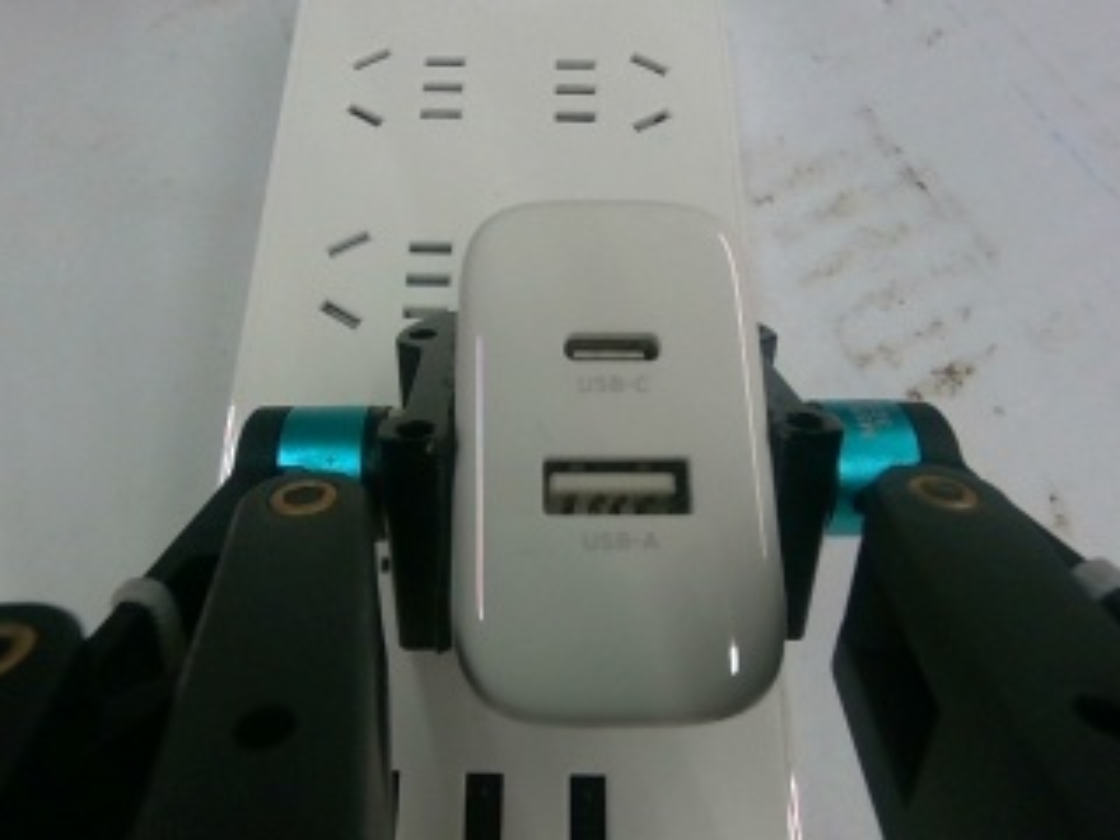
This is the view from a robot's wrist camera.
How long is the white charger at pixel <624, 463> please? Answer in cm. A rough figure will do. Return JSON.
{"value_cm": 6}
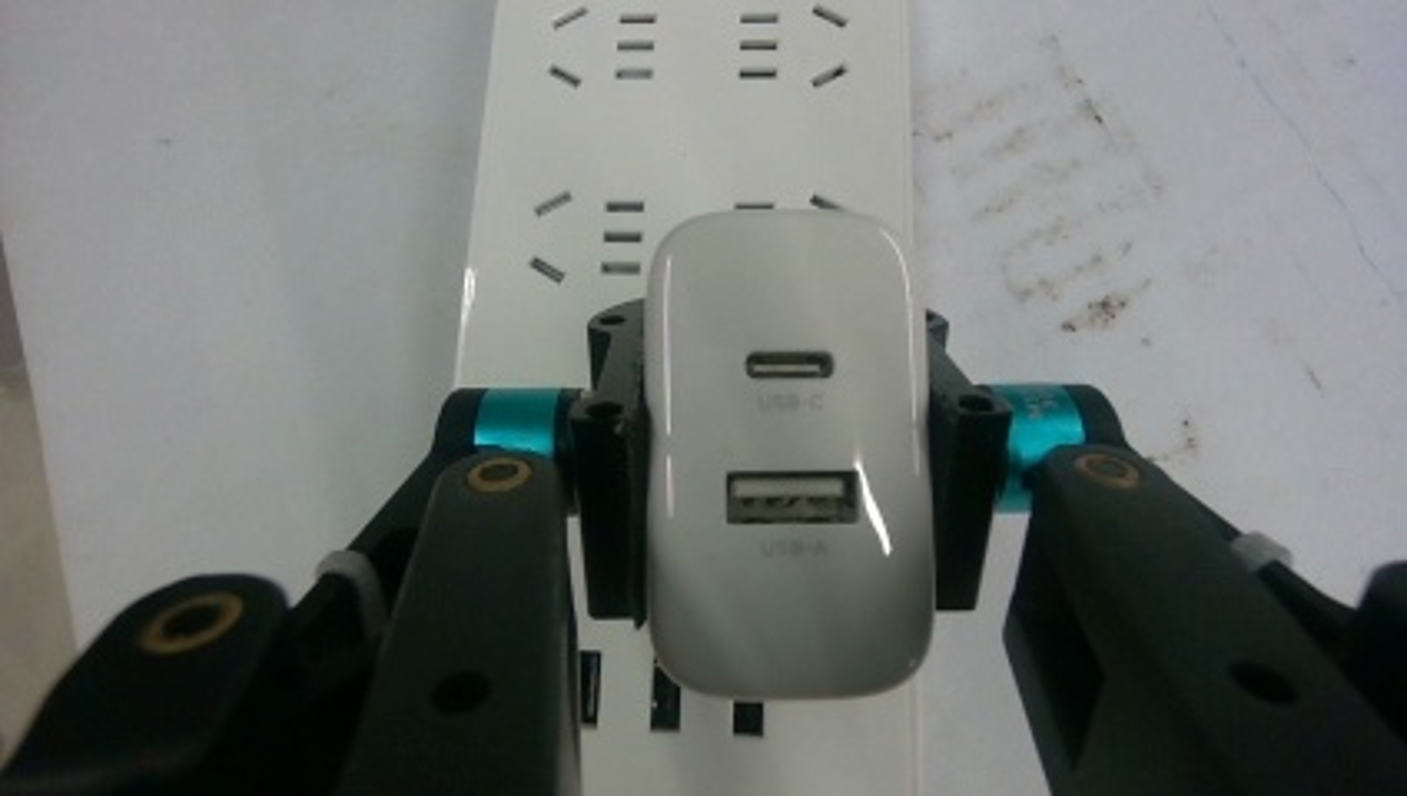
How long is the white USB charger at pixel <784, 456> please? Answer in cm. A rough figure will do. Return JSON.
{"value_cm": 6}
